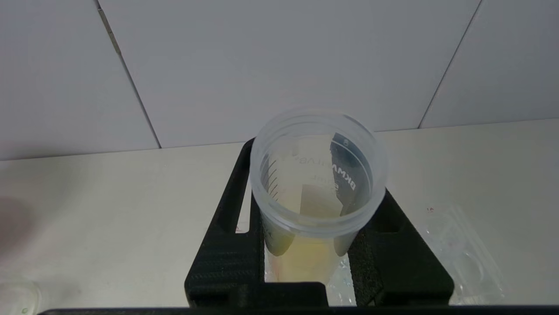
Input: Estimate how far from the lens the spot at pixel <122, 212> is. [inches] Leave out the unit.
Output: 13.9
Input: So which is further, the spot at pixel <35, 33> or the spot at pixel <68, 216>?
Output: spot at pixel <68, 216>
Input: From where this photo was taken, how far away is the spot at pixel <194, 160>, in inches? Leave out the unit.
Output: 16.2
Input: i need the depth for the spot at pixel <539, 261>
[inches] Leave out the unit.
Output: 12.2
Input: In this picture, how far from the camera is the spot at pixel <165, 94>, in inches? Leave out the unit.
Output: 14.0
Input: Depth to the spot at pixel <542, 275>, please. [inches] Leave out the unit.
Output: 11.8
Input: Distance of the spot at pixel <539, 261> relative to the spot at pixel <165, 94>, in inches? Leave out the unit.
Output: 18.8
